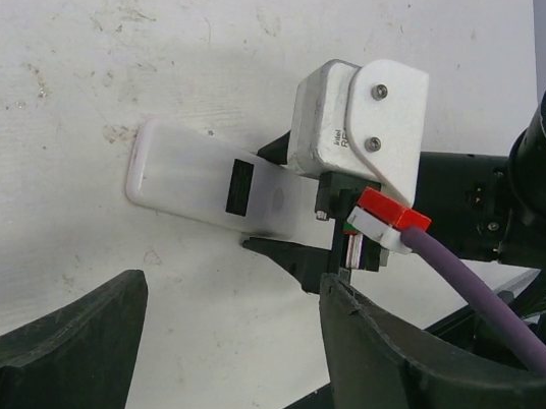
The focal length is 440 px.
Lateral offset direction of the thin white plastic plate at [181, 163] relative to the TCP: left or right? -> Left
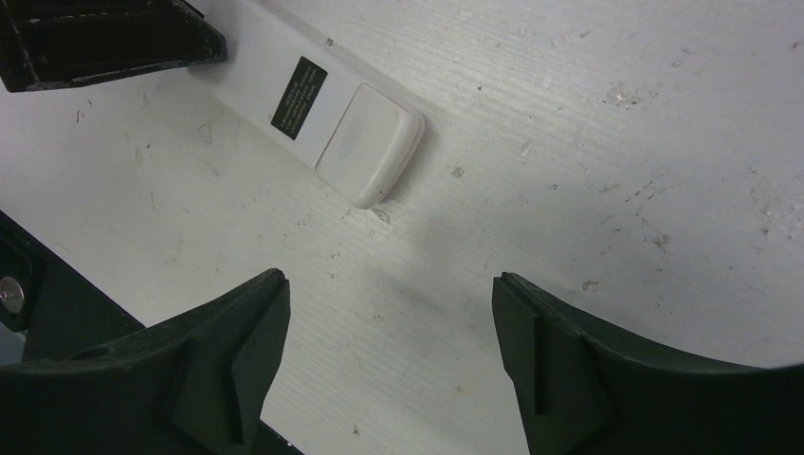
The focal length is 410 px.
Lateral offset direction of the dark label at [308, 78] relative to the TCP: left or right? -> Left
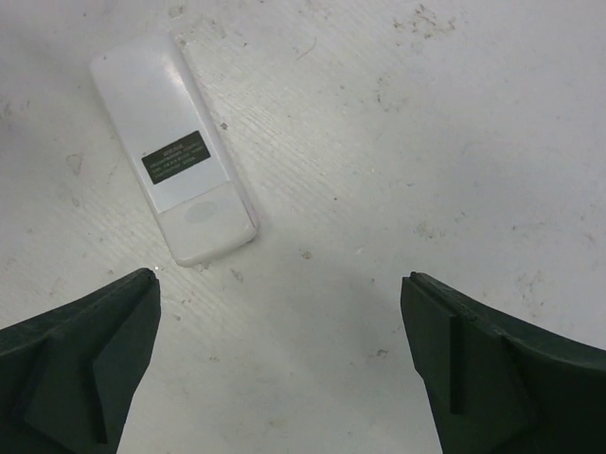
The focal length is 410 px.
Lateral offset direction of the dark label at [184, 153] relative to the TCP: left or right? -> Left
